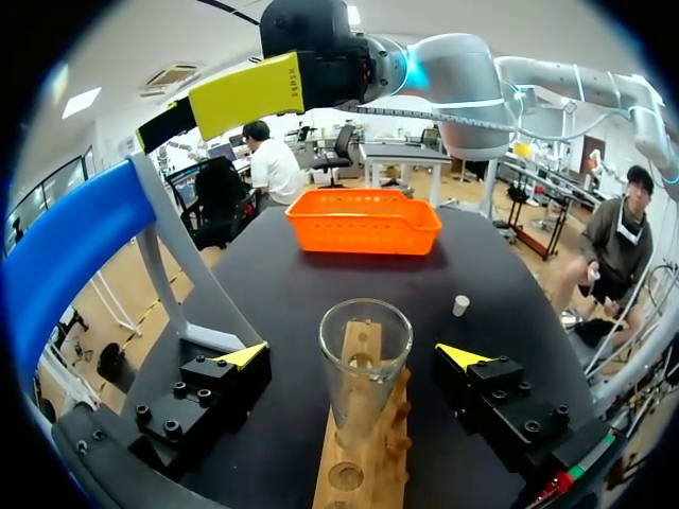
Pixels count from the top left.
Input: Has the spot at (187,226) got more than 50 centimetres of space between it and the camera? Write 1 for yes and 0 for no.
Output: 1
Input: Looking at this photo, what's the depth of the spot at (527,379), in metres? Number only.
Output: 0.199
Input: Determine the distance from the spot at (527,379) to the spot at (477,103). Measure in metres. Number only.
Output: 0.348
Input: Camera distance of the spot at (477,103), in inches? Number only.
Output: 6.9
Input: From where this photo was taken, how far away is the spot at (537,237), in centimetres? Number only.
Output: 203.9
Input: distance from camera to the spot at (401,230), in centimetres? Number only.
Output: 39.2
